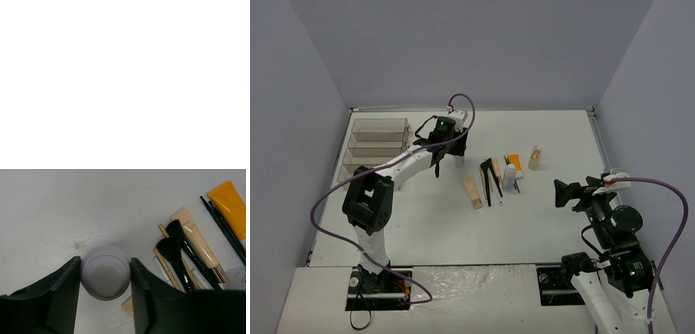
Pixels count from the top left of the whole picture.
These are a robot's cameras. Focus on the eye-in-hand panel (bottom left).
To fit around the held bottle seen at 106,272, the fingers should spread 3.8 cm.
